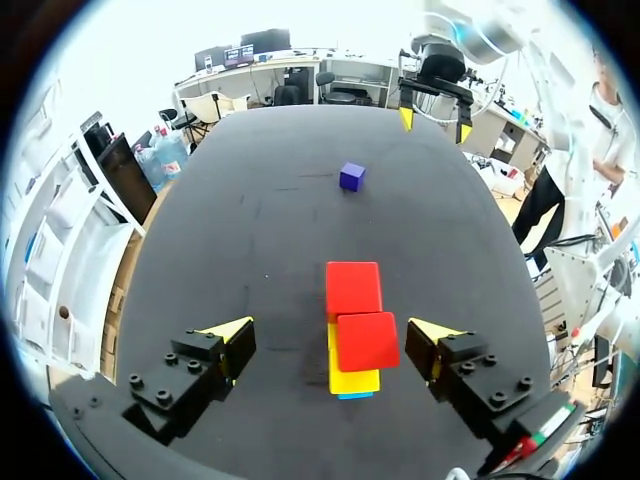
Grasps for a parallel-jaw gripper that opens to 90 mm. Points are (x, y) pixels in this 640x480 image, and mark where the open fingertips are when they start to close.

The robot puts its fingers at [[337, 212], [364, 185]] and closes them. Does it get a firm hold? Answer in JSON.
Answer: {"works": false, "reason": "finger_hits_object"}

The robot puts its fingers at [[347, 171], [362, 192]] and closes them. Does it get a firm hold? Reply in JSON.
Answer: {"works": true}

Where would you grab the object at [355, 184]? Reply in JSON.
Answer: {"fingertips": [[336, 176], [367, 187]]}

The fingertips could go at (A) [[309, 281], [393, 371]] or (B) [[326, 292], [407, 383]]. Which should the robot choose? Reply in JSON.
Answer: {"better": "A", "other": "finger_hits_object"}

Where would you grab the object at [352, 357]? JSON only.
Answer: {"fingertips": [[310, 352], [398, 330]]}

